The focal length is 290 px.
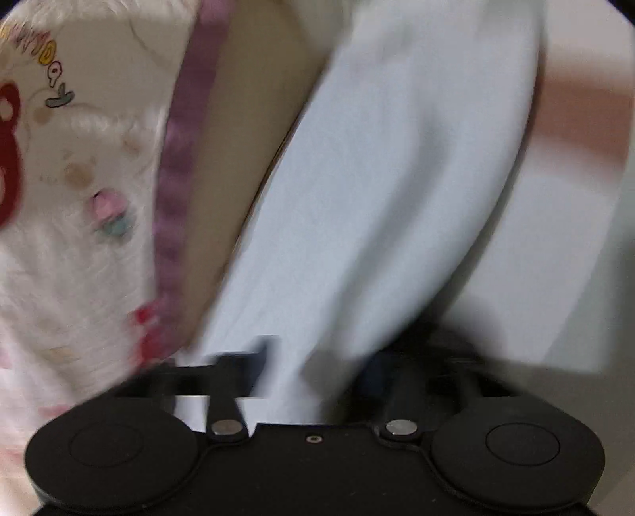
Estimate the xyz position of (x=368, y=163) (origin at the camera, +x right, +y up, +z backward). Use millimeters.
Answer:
(41, 81, -203)

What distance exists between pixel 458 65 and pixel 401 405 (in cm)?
20.8

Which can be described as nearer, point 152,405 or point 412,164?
point 152,405

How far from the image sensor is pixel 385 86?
205 mm

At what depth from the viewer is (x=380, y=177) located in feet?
0.616

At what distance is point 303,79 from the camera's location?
34.4 cm

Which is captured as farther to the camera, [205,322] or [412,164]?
[205,322]

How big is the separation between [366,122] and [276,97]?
192mm

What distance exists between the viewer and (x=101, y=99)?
9.58 inches

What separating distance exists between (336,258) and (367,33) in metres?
0.274

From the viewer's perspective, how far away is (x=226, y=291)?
15.29 inches

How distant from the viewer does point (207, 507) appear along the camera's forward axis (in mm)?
34

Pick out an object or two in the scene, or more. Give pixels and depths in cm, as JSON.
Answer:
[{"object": "frill", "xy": [187, 159], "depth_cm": 31.9}]

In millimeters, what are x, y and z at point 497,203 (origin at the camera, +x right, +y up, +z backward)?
(89, 33, -119)

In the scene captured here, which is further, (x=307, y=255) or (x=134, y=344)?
(x=134, y=344)

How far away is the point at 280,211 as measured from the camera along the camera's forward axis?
0.308 m

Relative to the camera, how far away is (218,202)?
37.5 cm

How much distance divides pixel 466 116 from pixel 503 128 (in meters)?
0.027
